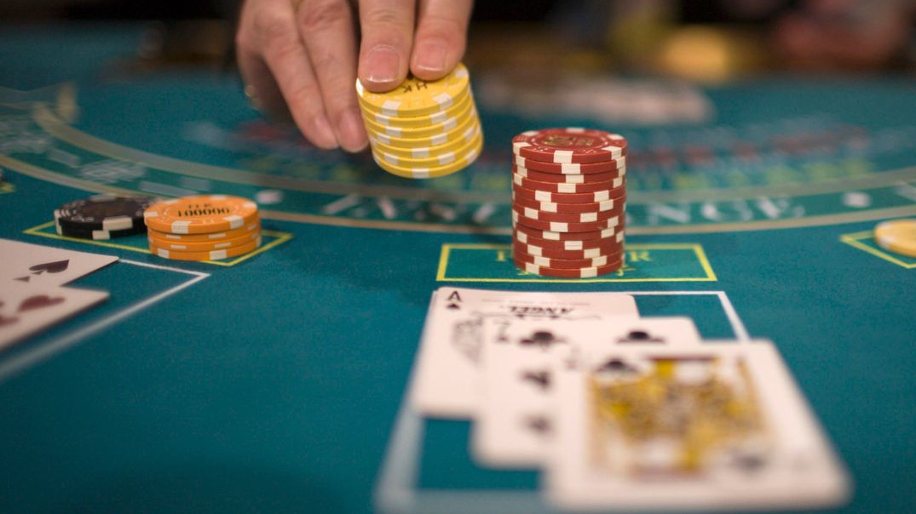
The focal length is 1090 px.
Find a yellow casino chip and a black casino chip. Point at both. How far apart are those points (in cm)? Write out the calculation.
Yellow casino chip: at (417, 94), depth ≈ 37.4 cm
Black casino chip: at (102, 216), depth ≈ 39.1 cm
Difference in the image plane ≈ 12.3 cm
Depth difference = 39.1 − 37.4 = 1.7 cm
Distance = √(difference in the image plane² + depth difference²) = √(12.3² + 1.7²) = 12.4 cm
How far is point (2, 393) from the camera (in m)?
0.288
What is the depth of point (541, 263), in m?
0.376
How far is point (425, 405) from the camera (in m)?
0.284
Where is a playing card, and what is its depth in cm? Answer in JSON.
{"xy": [466, 338], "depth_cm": 31.4}
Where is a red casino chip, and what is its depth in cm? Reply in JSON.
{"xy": [569, 145], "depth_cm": 38.6}
